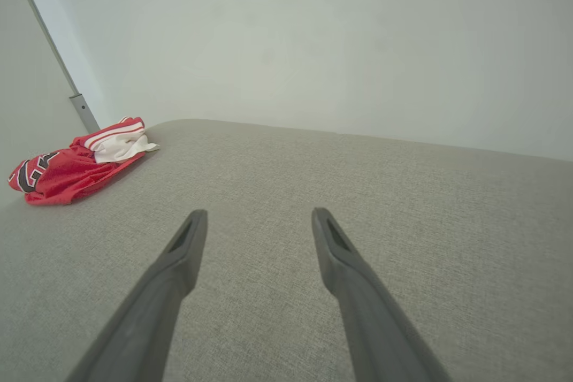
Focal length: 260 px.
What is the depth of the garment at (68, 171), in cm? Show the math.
True size ~ 20.0 cm
Edge pixels: (23, 192), (146, 137)
Apparent size = sqrt((146 - 23)**2 + (192 - 137)**2) = 135 px
Depth = focal length * true size / apparent size = 260 * 20.0 / 135 = 38.5 cm
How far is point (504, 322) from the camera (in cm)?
14.9
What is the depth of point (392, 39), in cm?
43.9
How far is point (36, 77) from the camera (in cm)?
82.7
